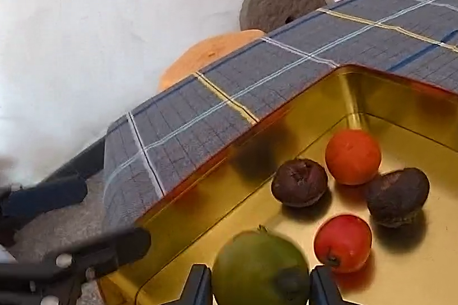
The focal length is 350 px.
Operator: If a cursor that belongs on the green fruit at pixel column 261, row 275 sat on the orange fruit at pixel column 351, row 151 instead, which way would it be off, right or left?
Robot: right
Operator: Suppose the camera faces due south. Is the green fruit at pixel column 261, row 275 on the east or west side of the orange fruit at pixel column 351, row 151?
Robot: east
